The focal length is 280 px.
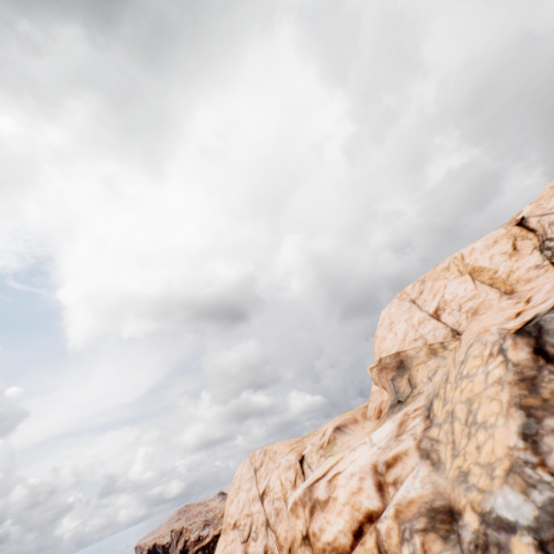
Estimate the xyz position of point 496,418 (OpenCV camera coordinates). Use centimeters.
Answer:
(795, 513, 1003)

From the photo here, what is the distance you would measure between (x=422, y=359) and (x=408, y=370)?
11.8 feet

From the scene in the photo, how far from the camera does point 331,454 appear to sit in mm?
31891

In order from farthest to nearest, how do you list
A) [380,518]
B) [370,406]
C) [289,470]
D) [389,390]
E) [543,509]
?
[289,470], [370,406], [389,390], [380,518], [543,509]

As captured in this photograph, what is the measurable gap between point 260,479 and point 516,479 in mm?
47401

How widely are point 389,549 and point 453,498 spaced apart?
358 centimetres

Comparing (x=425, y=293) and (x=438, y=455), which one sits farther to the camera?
(x=425, y=293)

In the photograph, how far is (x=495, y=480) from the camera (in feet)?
30.0

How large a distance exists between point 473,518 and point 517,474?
2.27m

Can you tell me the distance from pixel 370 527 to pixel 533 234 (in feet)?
87.7

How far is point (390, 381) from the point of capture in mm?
32344

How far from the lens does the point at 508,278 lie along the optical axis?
25.8m

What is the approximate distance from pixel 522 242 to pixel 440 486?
24060 millimetres

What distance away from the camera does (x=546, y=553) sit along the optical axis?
717cm

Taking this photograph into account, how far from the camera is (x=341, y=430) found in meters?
33.7

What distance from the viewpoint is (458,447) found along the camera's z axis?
37.0 ft

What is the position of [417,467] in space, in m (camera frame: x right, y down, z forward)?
(6.24, 8.47, 12.29)

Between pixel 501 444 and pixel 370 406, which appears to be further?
pixel 370 406

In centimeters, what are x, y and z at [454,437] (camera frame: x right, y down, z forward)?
(749, 676, 1166)

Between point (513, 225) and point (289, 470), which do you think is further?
point (289, 470)

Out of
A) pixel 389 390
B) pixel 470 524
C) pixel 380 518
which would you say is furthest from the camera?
pixel 389 390

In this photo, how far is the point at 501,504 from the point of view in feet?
28.3

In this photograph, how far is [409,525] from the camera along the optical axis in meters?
10.6
